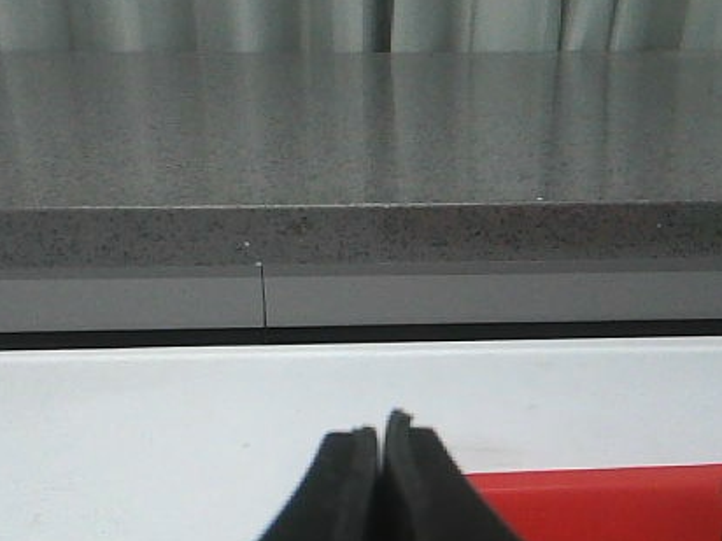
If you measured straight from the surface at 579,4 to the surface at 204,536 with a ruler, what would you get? 88.2 centimeters.
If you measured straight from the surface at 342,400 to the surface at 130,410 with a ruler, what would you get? 12.2 centimeters.
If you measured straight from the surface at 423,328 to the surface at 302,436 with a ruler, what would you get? 14.5 centimeters.
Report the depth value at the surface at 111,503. 42.1 centimeters.
